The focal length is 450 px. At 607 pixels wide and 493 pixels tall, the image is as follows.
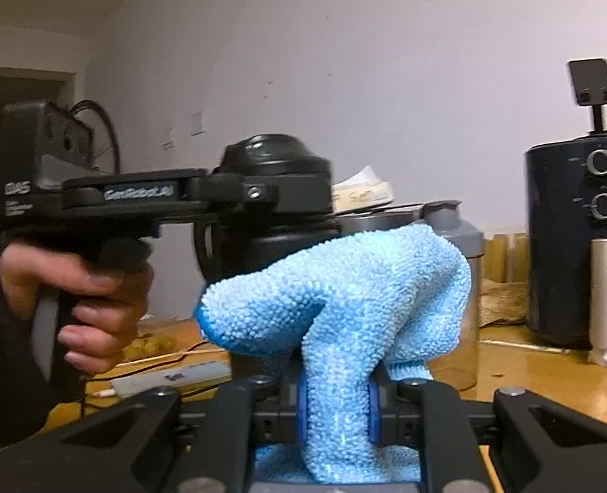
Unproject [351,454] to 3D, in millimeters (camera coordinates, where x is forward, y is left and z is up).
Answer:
(99, -11, -50)

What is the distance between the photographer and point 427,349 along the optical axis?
118mm

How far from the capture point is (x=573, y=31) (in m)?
0.835

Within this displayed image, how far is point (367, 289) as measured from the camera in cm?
10.4

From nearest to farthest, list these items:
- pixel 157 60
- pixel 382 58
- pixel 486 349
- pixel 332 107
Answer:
pixel 486 349
pixel 382 58
pixel 332 107
pixel 157 60

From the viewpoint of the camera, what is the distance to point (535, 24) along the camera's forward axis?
89.7 centimetres

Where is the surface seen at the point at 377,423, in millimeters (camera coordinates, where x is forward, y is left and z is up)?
(94, -16, -39)

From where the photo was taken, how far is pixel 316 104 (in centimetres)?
136.2

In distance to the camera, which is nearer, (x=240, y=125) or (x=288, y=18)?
(x=288, y=18)

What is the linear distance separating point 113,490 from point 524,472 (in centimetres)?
6.6

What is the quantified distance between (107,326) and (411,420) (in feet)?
0.682

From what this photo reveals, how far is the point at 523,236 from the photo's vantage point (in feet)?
3.078

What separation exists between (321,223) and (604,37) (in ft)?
3.222

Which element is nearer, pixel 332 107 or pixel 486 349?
pixel 486 349

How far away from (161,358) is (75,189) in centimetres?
53.0

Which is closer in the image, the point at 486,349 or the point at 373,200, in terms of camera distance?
the point at 486,349

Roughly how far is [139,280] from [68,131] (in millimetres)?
107

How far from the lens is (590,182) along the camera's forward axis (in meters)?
0.494

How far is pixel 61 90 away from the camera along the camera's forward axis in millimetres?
2690

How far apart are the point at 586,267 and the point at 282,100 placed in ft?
3.837

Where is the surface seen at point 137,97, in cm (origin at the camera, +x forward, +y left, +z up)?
(211.6, 85.9, 75.8)

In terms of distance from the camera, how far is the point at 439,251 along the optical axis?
11.9cm

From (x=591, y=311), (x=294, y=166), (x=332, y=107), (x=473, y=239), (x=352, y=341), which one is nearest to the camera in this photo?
(x=352, y=341)
